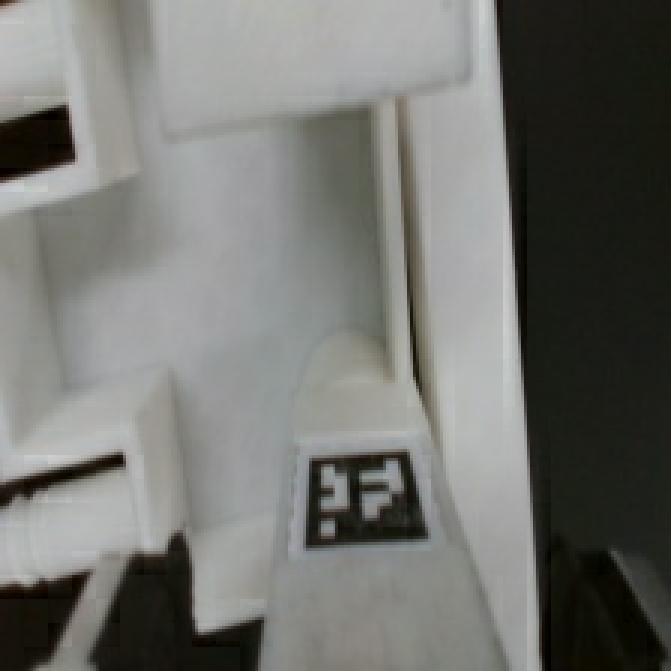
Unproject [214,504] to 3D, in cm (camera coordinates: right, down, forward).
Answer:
(-3.9, 3.0, 14.7)

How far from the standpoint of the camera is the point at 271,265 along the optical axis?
0.137 metres

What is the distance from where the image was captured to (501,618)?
12.2 cm

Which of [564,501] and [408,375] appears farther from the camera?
[564,501]

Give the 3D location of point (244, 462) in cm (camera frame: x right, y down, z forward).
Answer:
(-3.0, 2.3, 14.5)

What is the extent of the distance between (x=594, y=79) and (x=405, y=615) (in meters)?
0.110

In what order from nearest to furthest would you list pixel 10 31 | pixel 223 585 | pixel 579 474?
pixel 10 31, pixel 223 585, pixel 579 474

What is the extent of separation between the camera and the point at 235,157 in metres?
0.132

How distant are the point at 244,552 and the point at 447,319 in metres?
0.070

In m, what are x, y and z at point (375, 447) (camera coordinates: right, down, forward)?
(0.007, 0.013, 0.096)

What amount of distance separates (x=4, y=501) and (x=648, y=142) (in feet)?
0.656

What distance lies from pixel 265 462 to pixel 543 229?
0.092 metres

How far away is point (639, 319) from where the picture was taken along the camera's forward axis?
0.468ft

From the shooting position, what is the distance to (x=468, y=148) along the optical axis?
0.105 m

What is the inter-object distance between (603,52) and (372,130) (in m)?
0.068

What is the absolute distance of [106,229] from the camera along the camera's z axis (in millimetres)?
134

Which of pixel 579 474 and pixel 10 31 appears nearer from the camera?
pixel 10 31

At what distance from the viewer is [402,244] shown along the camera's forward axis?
110 millimetres

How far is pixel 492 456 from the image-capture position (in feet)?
0.382

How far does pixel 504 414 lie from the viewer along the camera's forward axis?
0.377 ft

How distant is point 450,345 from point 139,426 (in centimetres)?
7.7

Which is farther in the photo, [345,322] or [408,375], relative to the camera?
[345,322]

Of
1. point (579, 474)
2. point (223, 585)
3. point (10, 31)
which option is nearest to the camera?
point (10, 31)
